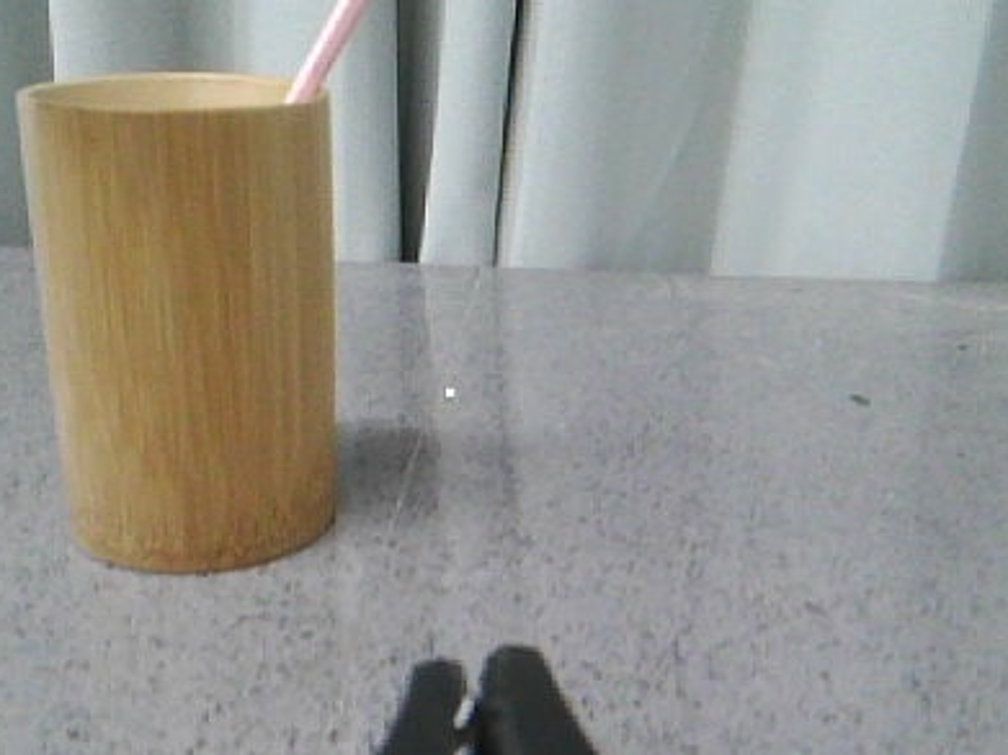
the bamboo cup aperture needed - 8 cm
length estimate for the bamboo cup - 15 cm
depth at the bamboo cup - 32 cm
